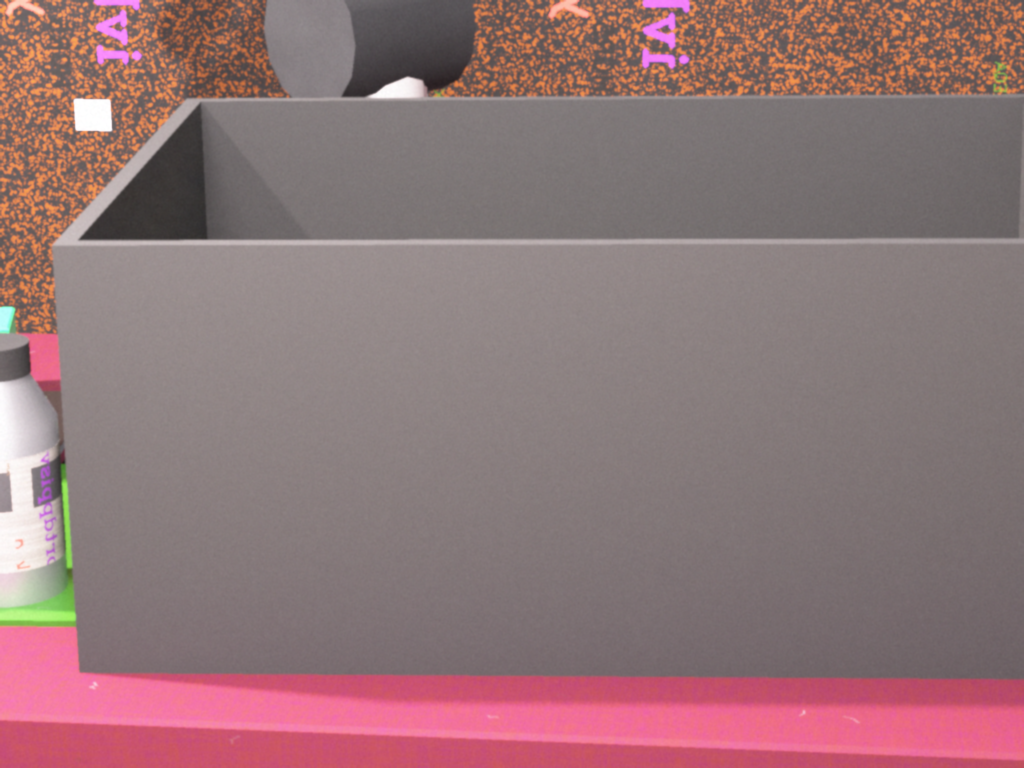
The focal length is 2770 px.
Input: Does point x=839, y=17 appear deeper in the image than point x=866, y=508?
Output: yes
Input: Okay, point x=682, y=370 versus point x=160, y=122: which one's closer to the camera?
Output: point x=682, y=370
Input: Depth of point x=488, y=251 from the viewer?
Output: 1.015 m
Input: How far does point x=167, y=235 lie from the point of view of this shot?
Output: 1.217 m
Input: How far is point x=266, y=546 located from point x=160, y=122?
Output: 0.767 m
